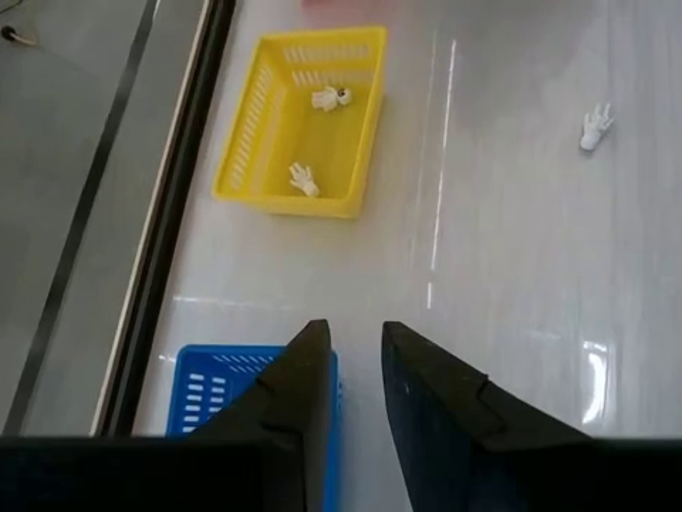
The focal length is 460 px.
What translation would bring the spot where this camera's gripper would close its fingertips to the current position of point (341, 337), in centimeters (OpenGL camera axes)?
(-0.4, -4.0, -23.1)

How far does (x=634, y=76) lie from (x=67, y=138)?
6.773 ft

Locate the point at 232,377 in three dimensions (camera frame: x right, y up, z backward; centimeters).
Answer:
(-8.2, -9.2, -34.2)

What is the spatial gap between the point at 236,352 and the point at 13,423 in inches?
63.43

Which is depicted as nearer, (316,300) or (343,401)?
(343,401)

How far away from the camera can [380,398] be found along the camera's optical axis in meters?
0.32

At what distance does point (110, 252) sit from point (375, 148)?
4.783 ft

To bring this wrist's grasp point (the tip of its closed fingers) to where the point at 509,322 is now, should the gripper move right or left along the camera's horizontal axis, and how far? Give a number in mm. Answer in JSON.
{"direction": "right", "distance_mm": 108}

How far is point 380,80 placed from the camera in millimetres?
347

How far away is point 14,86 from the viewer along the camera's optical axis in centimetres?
208.7

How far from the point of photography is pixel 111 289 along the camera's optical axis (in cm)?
151.4

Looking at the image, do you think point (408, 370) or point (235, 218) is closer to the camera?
point (408, 370)

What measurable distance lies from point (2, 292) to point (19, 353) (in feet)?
0.94

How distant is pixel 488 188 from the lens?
0.35m

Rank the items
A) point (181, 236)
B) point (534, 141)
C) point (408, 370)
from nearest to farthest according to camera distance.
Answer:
point (408, 370) → point (534, 141) → point (181, 236)

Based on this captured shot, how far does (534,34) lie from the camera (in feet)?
1.24

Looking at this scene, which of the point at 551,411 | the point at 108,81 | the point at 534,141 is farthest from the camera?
the point at 108,81

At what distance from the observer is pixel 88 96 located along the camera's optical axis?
1910 mm

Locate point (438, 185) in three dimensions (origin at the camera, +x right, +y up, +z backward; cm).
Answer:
(7.4, 5.4, -35.9)

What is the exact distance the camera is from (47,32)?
215.9 centimetres

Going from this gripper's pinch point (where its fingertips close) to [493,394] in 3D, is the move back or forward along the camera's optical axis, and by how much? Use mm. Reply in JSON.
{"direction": "back", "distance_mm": 39}

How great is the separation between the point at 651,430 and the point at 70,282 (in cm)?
174.2

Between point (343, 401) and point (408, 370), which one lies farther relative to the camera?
point (343, 401)

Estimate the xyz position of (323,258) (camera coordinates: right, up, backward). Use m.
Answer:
(-0.015, -0.002, -0.366)

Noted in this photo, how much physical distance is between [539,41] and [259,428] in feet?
1.33

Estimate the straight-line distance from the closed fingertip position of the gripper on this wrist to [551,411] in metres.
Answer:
0.23

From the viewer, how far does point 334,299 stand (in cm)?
35.2
